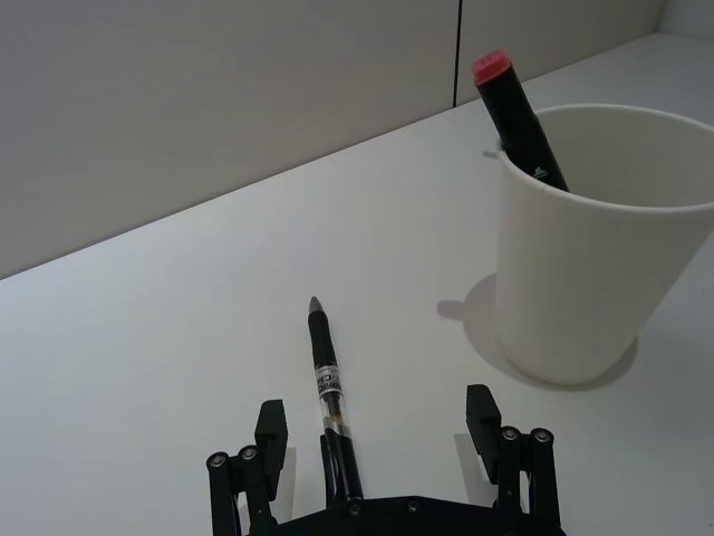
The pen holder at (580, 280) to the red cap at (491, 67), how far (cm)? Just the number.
8.8
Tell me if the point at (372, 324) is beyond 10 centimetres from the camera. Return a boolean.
true
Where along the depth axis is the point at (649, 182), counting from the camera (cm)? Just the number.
20.5
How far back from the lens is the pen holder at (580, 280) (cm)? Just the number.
17.1
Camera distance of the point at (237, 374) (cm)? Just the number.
24.9
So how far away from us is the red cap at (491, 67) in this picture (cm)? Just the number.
15.5
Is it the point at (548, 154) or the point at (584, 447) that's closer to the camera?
point at (548, 154)
